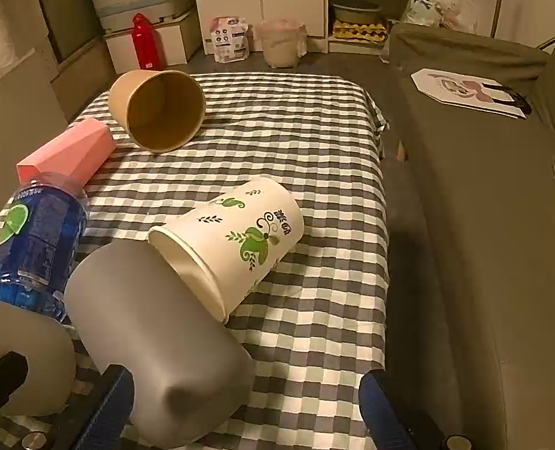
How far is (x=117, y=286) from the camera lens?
0.534ft

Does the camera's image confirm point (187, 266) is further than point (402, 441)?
Yes

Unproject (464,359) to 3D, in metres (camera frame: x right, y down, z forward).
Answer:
(0.301, 0.198, 0.465)

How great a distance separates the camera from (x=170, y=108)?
380mm

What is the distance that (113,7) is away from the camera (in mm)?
1548

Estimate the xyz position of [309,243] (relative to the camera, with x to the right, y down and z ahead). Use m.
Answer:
(0.024, 0.014, 0.260)

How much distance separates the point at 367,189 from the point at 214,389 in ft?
0.723

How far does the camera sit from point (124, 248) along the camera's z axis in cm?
18.1

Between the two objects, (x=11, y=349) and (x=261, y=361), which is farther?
(x=261, y=361)

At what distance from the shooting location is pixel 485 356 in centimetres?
41.2

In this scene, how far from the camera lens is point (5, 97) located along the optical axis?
1032mm

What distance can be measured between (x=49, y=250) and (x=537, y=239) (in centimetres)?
71.9

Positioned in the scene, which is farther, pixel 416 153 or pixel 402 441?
pixel 416 153

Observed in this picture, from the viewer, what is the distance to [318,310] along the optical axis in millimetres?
220

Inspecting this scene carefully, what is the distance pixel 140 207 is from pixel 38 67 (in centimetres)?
149.3

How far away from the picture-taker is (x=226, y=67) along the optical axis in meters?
1.749

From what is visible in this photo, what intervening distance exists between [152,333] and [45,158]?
22.4cm

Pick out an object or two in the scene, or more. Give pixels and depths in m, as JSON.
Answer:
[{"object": "grey cup", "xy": [156, 345], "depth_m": 0.143}]
